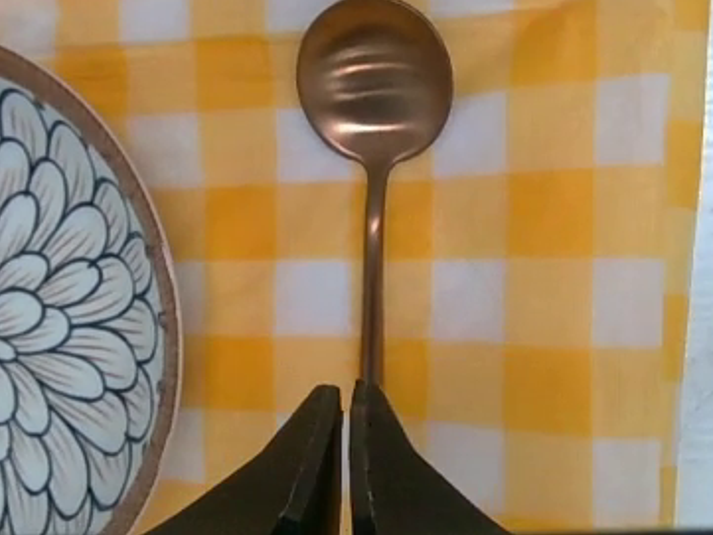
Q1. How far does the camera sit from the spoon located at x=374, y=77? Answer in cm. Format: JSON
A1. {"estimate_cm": 23.3}

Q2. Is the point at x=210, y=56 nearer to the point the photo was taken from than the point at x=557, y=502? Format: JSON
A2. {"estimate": false}

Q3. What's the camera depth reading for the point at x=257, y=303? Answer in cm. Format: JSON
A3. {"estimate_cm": 26.0}

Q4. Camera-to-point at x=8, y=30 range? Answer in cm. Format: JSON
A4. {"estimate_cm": 28.0}

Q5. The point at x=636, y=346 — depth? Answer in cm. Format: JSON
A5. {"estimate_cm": 21.6}

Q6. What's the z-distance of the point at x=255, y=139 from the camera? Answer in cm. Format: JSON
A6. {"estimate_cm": 26.0}

